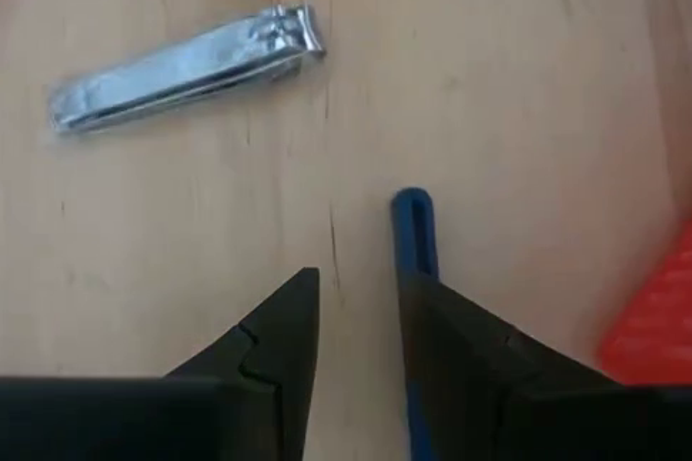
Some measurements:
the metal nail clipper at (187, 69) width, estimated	0.6 inches
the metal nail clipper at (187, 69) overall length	3.1 inches
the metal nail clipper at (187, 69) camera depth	4.9 inches
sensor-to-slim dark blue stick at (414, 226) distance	5.0 inches
